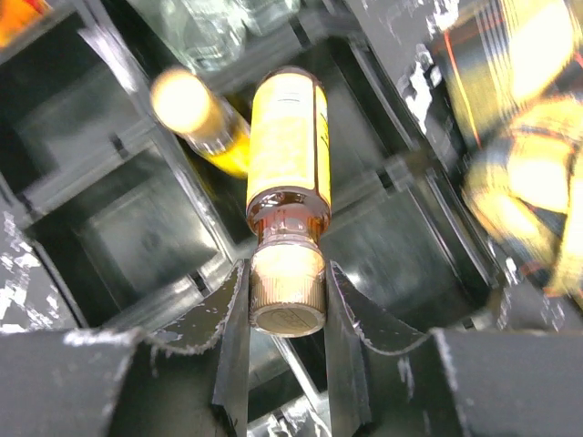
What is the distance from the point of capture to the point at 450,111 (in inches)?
12.48

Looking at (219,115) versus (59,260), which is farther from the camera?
(59,260)

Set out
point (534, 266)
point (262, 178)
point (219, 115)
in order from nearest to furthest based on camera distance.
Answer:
point (262, 178), point (219, 115), point (534, 266)

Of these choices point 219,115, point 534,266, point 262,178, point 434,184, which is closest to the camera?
point 262,178

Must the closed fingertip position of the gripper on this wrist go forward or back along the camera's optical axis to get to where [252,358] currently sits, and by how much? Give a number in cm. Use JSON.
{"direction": "back", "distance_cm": 4.9}

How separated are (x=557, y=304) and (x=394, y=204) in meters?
0.169

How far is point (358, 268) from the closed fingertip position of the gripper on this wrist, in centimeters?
18.9

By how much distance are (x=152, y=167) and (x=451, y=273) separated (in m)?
0.283

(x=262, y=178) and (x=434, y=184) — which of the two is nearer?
(x=262, y=178)

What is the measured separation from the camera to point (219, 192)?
0.940 ft

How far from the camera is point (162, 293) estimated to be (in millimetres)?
269

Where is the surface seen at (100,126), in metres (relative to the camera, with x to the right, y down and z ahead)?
(-0.191, -0.095, 0.348)

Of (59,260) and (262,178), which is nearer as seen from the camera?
(262,178)

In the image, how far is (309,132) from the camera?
169 millimetres

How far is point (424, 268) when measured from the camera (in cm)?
32.2

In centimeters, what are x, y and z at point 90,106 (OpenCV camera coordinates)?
(-20.1, -11.4, 34.8)

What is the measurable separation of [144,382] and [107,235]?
354mm

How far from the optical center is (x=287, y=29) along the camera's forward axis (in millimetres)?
250

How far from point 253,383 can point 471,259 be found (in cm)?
23.4

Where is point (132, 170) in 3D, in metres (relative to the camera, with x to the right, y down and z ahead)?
(-0.137, -0.044, 0.299)

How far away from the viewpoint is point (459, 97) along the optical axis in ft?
0.933

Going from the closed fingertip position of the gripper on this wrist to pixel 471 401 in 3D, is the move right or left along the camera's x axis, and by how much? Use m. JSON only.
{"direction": "right", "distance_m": 0.016}

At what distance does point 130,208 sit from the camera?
0.347 metres

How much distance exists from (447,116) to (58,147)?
375 mm

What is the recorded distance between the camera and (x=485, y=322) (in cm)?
24.2

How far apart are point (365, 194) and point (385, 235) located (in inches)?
3.49

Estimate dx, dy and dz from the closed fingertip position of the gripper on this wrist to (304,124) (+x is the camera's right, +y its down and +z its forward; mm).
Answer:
(6, -66, 21)
